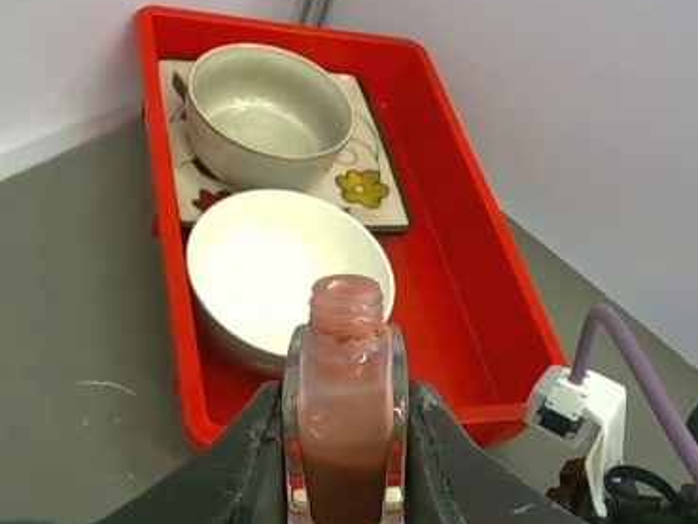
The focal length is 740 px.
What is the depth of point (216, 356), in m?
0.54
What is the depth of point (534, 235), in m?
0.82
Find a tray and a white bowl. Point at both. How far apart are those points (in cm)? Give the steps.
Tray: at (473, 322), depth ~ 65.6 cm
White bowl: at (267, 114), depth ~ 68.9 cm
Gap across the image ~ 26.8 cm
Depth gap = 68.9 - 65.6 = 3.3 cm
Distance = sqrt(gap across the image**2 + depth gap**2) = sqrt(26.8**2 + 3.3**2) = 27.0 cm
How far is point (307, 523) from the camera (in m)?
0.13
